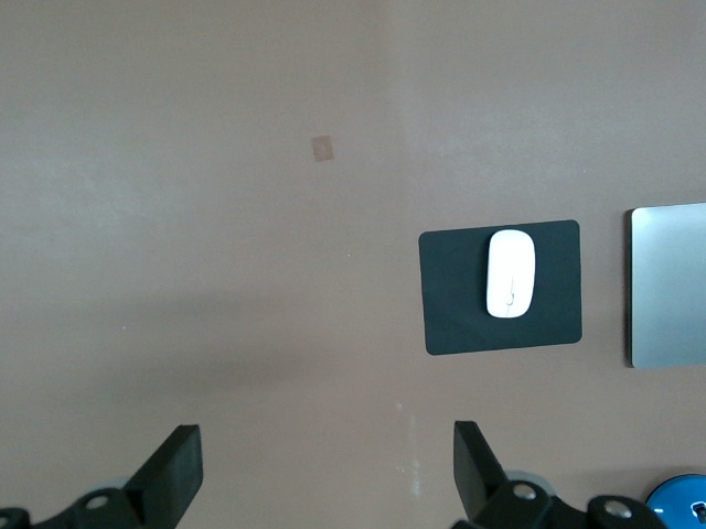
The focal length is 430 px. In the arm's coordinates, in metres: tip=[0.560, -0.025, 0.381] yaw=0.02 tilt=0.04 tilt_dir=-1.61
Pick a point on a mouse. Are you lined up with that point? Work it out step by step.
Mouse: pixel (511, 252)
Going straight down, the gripper lands at: (349, 278)
Error right in the image ≈ 0.202 m
Error up in the image ≈ 0.031 m
Image right, in the arm's axes = (cos(yaw), sin(yaw)) = (cos(0.02), sin(0.02)) = (1.000, 0.020)
Image up, in the arm's axes = (-sin(yaw), cos(yaw)) = (-0.020, 1.000)
Move = error right * image right + error up * image up = 0.202 * (1.000, 0.020) + 0.031 * (-0.020, 1.000) = (0.201, 0.035) m
New position = tip + move = (0.560, -0.025) + (0.201, 0.035) = (0.761, 0.010) m
Length of the move = sqrt(0.201^2 + 0.035^2) = 0.204 m
Lined up (within 0.02 m)? 0.204 >= 0.02, so no
